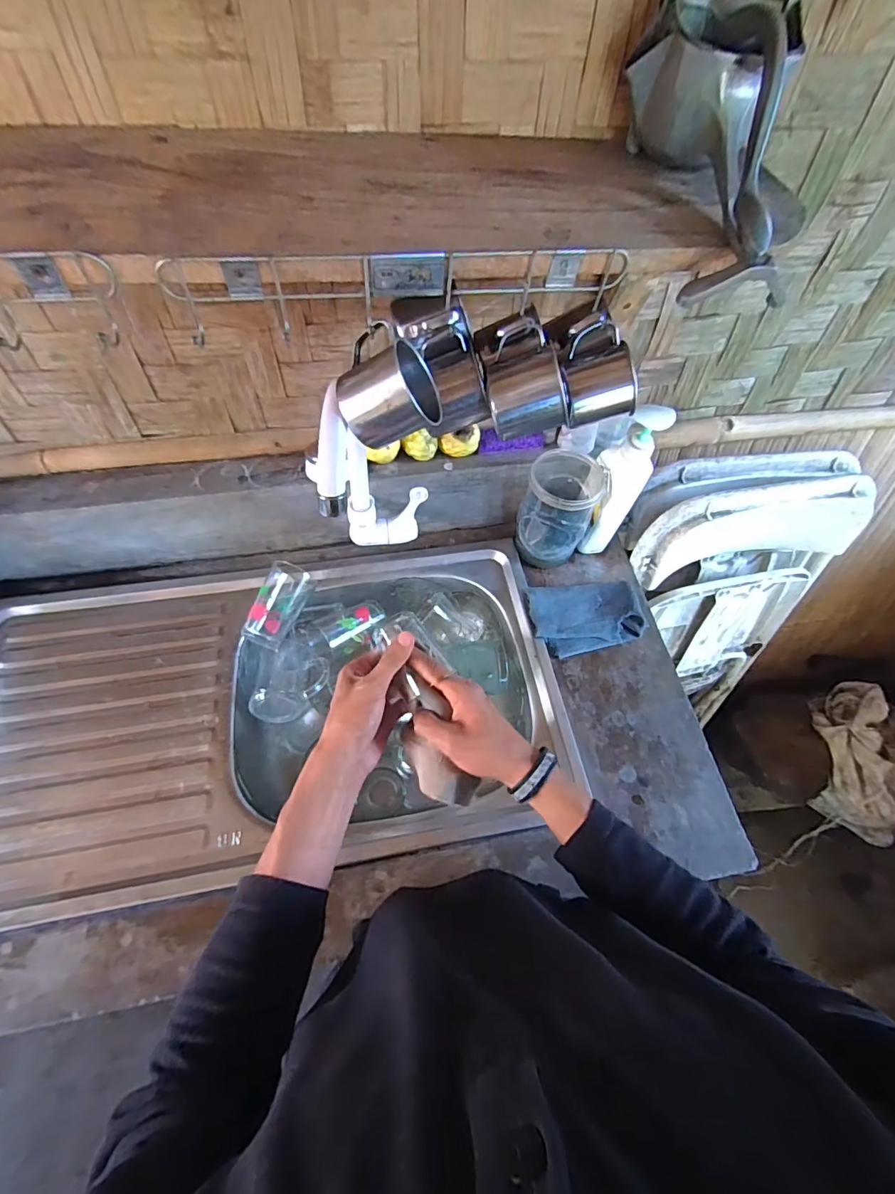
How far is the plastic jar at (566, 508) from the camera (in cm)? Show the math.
Edge pixels: (576, 454), (541, 568)
Real size ≈ 17.3 cm
Size in pixels = √((576 - 541)² + (568 - 454)²) = 119 px
Focal length ≈ 480 px
Distance = focal length · real size / size in pixels = 480 · 17.3 / 119 = 69.8 cm
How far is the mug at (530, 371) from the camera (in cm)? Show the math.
Edge pixels: (520, 317), (538, 433)
Real size ≈ 10.4 cm
Size in pixels = √((538 - 520)² + (433 - 317)²) = 117 px
Distance = focal length · real size / size in pixels = 480 · 10.4 / 117 = 42.7 cm
